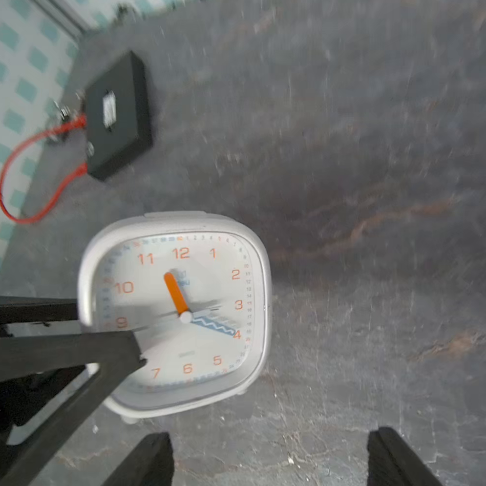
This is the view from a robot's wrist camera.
Distance from the claw tips to the white alarm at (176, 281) is estimated at 4.2 inches.
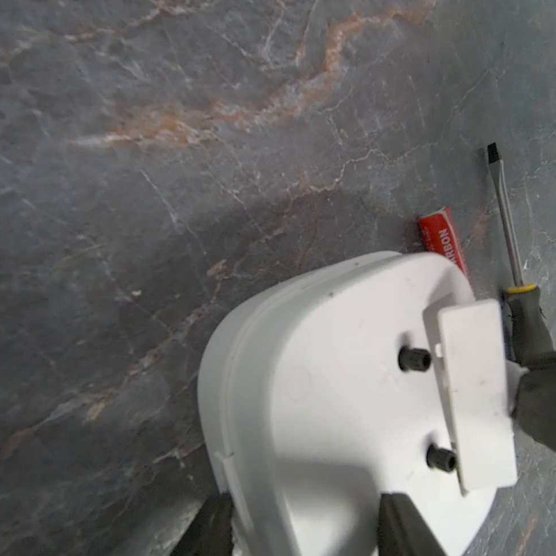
Distance from the claw tips to the black-and-yellow screwdriver is estimated at 6.6 inches.
